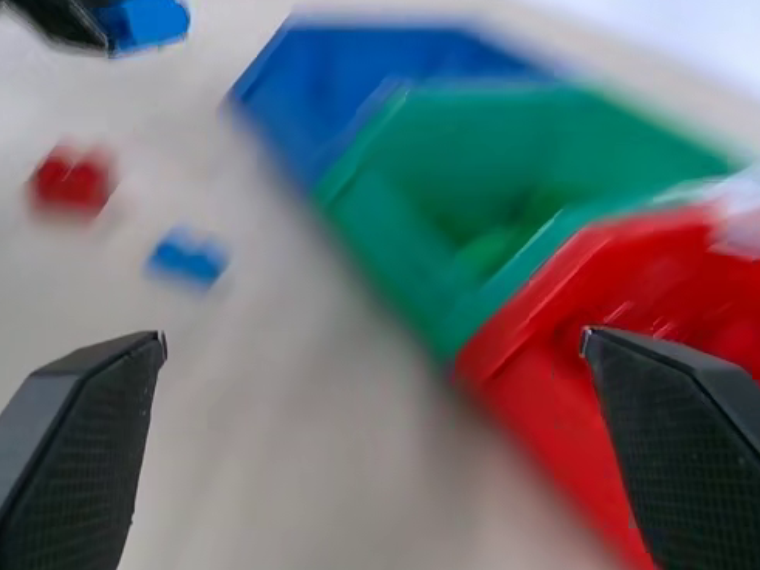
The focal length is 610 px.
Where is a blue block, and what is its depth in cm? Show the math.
Location: (141, 22)
Edges: (105, 29), (187, 12)
Apparent size = sqrt((187 - 105)^2 + (29 - 12)^2) = 84 px
Actual size: about 3.2 cm
Depth = focal length * actual size / apparent size = 610 * 3.2 / 84 = 23.2 cm
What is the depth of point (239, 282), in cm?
28.4
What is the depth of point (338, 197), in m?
0.287
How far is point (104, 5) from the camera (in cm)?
23.4
